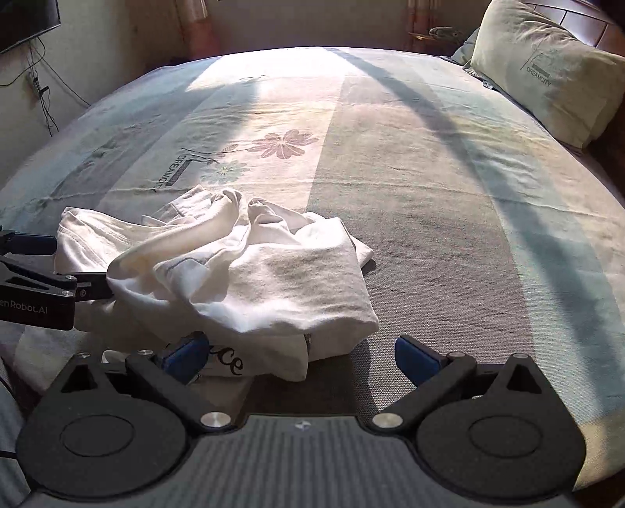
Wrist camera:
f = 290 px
Between pixel [222, 279] and pixel [494, 270], how far is it? In millimetres, please. Just the number. 264
How far is pixel [116, 143] from pixel [445, 255]? In millimetres, please. Just the number. 711
From where the camera sits, does pixel [372, 75] lie nearer than pixel [445, 255]? no
Depth to pixel [87, 131], please. In millimetres, please. Just the number. 697
